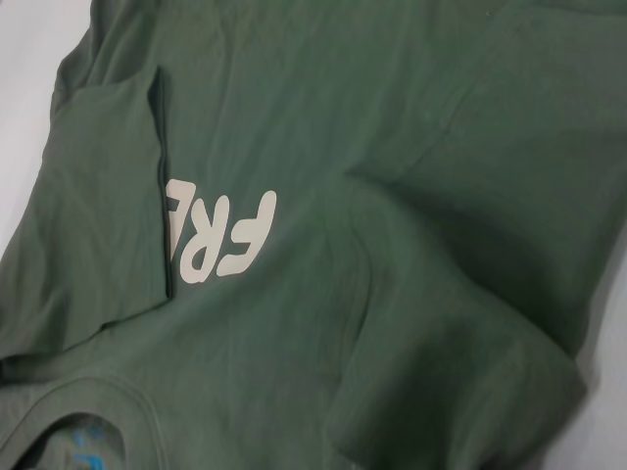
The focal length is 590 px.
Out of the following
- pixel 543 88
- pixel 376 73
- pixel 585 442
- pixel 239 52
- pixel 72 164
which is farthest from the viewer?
pixel 72 164

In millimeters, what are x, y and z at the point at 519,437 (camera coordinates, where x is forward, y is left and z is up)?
(186, -62, -62)

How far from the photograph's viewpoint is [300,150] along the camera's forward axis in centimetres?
30.3

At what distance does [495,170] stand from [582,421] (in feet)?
0.30

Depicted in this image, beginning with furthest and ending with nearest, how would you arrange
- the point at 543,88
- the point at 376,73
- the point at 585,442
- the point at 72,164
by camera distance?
the point at 72,164 → the point at 376,73 → the point at 543,88 → the point at 585,442

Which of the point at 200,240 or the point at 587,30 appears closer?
the point at 587,30

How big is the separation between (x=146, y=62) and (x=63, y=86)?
0.312 feet

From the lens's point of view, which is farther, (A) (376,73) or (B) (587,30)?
(A) (376,73)

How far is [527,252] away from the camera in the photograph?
0.674ft

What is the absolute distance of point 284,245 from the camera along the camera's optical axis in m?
0.29

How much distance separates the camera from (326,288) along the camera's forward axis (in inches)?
10.18

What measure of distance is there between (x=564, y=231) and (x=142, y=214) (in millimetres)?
265

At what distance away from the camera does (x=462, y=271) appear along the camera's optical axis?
0.21 metres

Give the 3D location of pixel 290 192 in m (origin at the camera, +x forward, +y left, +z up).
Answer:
(0.298, 0.014, 0.024)

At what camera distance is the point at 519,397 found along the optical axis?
186mm

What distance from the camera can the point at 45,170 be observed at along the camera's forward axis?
1.509 feet

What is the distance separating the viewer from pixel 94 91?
46.2 centimetres

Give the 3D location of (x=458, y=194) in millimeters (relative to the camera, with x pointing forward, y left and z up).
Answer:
(229, -54, 17)

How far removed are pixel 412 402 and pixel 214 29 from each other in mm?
291

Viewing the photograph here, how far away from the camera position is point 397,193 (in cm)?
24.7

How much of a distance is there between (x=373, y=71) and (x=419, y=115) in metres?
0.04

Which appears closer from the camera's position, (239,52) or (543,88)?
(543,88)

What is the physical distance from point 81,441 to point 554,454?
269 mm
